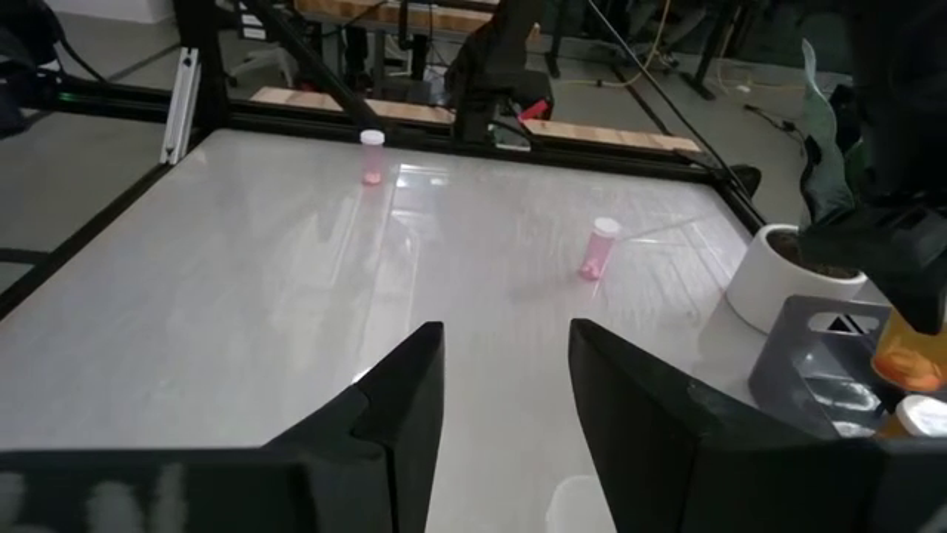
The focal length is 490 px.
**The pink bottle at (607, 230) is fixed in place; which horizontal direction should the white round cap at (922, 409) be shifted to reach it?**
left

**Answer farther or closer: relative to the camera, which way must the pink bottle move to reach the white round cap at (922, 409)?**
closer

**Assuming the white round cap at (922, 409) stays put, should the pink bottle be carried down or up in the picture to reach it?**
down

